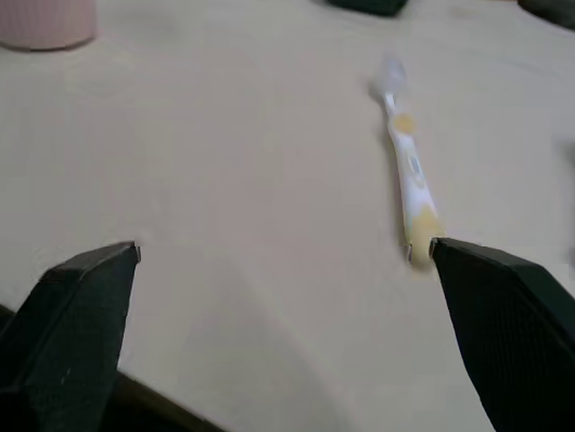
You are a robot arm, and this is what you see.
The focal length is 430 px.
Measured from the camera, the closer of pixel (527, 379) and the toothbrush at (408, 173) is pixel (527, 379).
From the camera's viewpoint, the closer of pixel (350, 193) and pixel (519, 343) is pixel (519, 343).
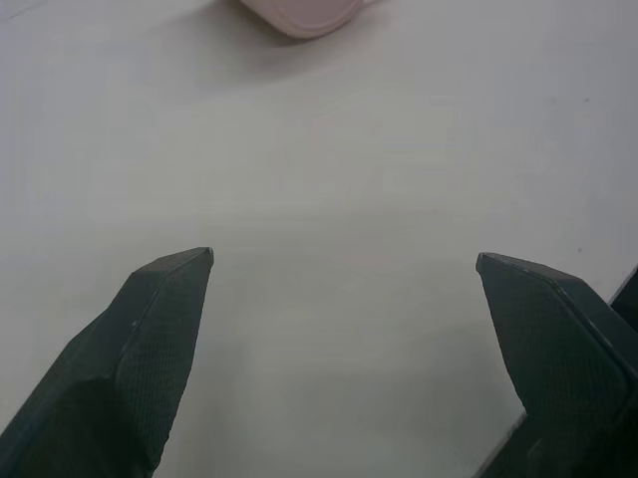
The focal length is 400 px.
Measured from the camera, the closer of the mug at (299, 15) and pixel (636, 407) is pixel (636, 407).
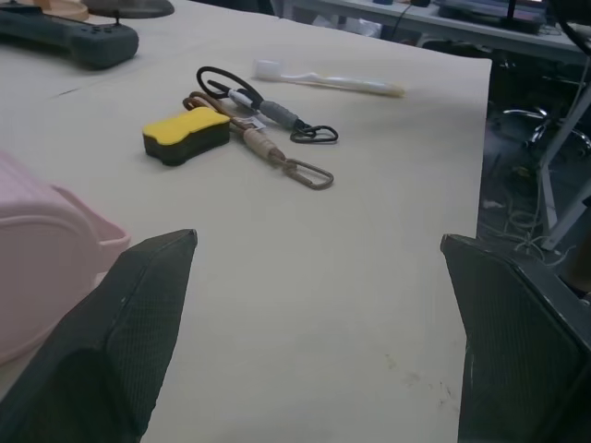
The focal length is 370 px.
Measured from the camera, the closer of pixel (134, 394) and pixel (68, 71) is pixel (134, 394).
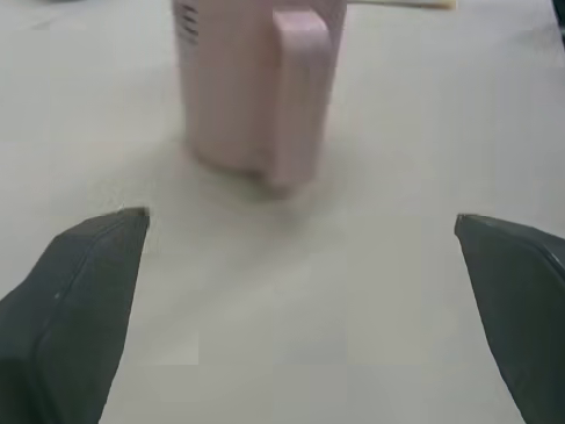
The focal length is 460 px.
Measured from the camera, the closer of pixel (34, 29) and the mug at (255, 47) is the mug at (255, 47).
